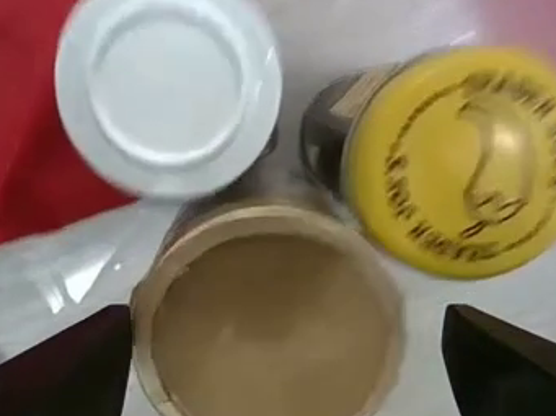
[request] Name the side of the tan-lidded jar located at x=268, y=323 where the lid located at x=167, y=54 isn't, right or left. Return JSON.
[reply] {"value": "right"}
[request] If a robot asked for the item further right, in the camera's view, chose wrongly, which did it take, the lid or the tan-lidded jar? Return JSON.
[reply] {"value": "the lid"}
